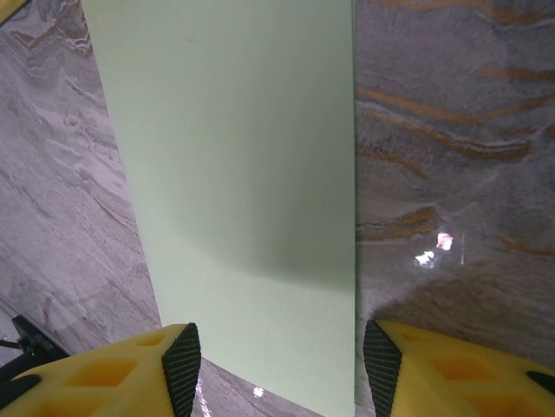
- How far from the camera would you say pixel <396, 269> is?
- Approximately 8.2cm.
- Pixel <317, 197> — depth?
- Somewhere near 8.7cm.
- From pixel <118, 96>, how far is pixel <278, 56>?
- Estimated: 7.0cm.
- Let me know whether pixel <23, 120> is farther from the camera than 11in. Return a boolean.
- false
